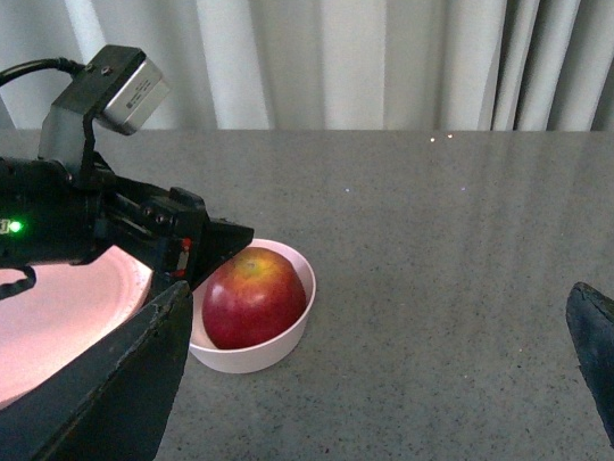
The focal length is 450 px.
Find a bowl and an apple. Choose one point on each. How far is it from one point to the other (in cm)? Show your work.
Bowl: at (257, 357), depth ≈ 33.2 cm
Apple: at (255, 298), depth ≈ 33.2 cm
Difference across the image ≈ 4.4 cm
Depth difference = 33.2 − 33.2 = 0.0 cm
Straight-line distance = √(difference across the image² + depth difference²) = √(4.4² + 0.0²) = 4.4 cm
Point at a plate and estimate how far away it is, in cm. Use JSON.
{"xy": [32, 332], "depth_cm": 38.2}
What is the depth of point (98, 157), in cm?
26.5
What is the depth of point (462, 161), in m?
0.65
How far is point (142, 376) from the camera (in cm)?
7.9
